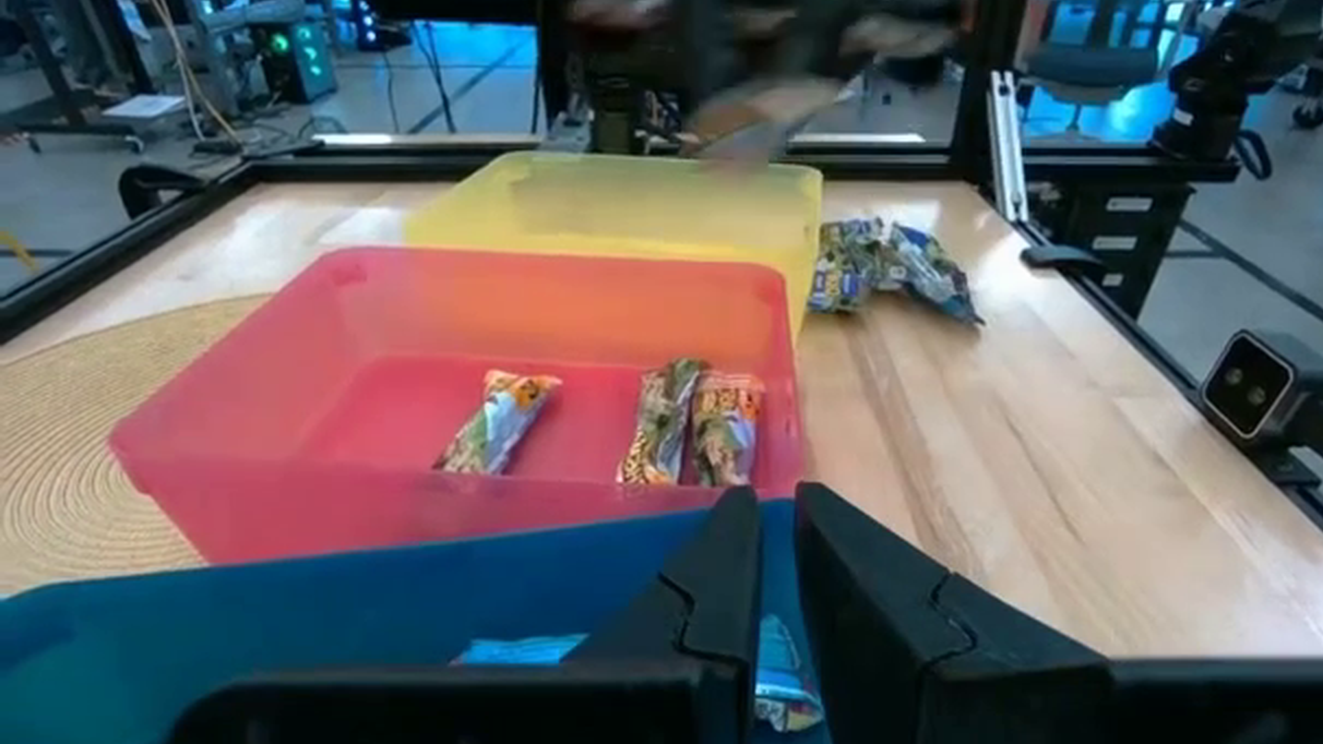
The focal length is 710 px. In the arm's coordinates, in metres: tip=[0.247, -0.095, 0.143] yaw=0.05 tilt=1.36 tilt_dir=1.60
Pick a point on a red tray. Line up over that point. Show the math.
Red tray: pixel (688, 420)
Going straight down, the gripper lands: below the picture
Gap right in the picture: about -0.012 m
Gap up in the picture: about 0.204 m
Picture right, in the arm's axes = (cos(yaw), sin(yaw)) = (cos(0.05), sin(0.05)) = (0.999, 0.050)
Picture up, in the arm's axes = (-sin(yaw), cos(yaw)) = (-0.050, 0.999)
Move = gap right * picture right + gap up * picture up = -0.012 * (0.999, 0.050) + 0.204 * (-0.050, 0.999) = (-0.022, 0.203) m
Goal = tip + move = (0.247, -0.095) + (-0.022, 0.203) = (0.225, 0.108) m
Length of the move = sqrt((-0.022)^2 + 0.203^2) = 0.204 m
Lined up already (within 0.02 m)? 0.204 >= 0.02, so no
